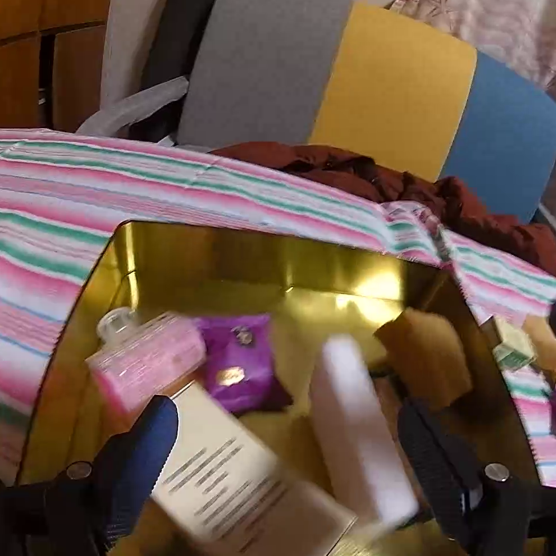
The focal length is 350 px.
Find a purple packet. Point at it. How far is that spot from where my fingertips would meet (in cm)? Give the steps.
Where the fingertips would meet: at (286, 394), depth ≈ 13.1 cm
Purple packet: at (241, 364), depth ≈ 20.3 cm
Forward = object depth - fingertip depth = 20.3 - 13.1 = 7.2 cm
Right of the fingertips ≈ -2.7 cm
Down from the fingertips ≈ 0.1 cm
Straight-line distance = √(forward² + right² + down²) = √(7.2² + (-2.7)² + 0.1²) = 7.7 cm
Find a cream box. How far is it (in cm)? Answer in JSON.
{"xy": [249, 498], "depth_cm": 12.3}
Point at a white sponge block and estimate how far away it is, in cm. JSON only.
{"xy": [361, 418], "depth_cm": 15.0}
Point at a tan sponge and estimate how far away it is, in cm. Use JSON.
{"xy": [429, 355], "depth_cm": 21.7}
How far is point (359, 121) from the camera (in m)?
0.841
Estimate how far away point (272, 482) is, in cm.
13.0
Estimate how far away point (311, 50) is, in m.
0.758
